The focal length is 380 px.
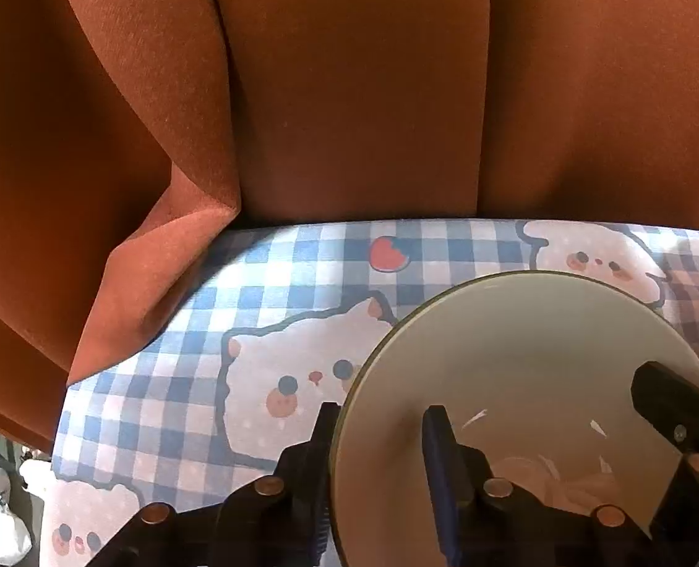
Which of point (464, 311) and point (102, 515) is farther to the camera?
point (102, 515)

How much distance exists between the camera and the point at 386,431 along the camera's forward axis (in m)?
0.10

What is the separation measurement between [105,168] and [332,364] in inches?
8.55

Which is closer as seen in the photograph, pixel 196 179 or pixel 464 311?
pixel 464 311

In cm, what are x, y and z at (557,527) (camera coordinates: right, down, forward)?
(4.1, 4.9, 5.6)

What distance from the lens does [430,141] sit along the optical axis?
0.577 ft

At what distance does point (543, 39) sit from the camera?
0.13m

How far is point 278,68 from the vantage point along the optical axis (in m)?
0.13

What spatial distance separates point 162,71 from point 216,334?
5.30 inches

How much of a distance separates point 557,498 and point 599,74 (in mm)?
190

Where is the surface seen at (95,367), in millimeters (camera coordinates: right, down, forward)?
(-153, 46, 186)

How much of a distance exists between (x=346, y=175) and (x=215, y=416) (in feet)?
0.45

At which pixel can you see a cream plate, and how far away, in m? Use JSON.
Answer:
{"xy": [513, 354], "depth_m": 0.116}

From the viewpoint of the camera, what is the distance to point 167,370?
18.5cm

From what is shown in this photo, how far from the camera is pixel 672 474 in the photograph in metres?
0.08

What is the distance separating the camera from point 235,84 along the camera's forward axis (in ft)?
0.44

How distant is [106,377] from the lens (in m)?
0.19

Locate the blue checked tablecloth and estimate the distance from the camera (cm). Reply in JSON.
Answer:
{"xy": [278, 280], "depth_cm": 21.1}

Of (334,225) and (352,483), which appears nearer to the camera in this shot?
(352,483)
